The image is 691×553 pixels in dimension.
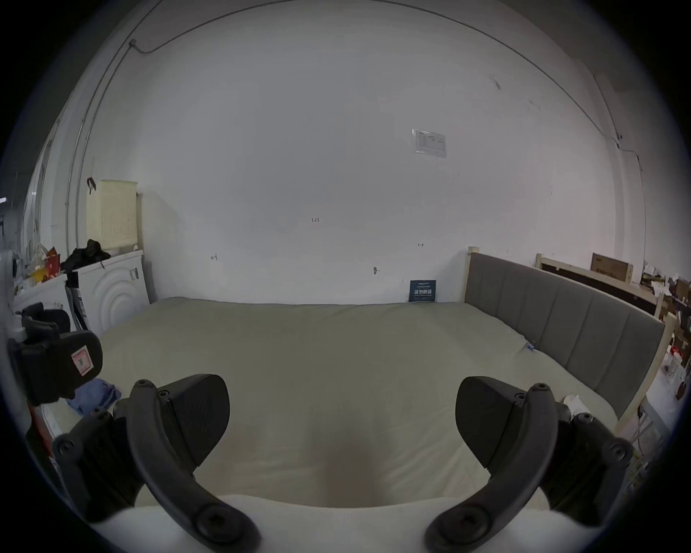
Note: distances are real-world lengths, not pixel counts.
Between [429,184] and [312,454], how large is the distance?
1.291m

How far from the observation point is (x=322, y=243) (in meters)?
1.101

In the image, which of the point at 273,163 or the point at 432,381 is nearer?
the point at 432,381

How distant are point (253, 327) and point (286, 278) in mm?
381

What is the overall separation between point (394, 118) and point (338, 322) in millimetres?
1177

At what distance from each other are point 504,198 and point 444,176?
51.2cm

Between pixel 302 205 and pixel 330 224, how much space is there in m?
0.187

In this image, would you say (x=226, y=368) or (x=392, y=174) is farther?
(x=392, y=174)

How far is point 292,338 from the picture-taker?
74.9 centimetres

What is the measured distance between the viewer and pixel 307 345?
0.712 metres

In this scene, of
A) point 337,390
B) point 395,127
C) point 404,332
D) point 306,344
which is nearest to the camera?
point 337,390

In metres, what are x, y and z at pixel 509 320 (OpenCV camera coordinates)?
(0.734, 0.198, 0.715)

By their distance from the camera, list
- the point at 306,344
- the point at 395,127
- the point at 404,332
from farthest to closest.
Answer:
the point at 395,127 > the point at 404,332 > the point at 306,344

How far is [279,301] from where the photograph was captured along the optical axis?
1.159m

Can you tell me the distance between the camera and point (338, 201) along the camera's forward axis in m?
1.054

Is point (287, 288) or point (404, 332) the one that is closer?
point (404, 332)

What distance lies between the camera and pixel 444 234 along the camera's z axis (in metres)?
1.124

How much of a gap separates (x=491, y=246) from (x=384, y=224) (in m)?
0.781

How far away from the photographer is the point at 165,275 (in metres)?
1.078

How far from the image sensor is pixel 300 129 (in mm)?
941

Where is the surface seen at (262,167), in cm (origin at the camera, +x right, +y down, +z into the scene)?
(-46.5, -61.4, 98.0)

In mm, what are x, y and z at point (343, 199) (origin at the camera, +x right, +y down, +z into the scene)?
(-13, -417, 1053)

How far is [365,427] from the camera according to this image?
0.374 m
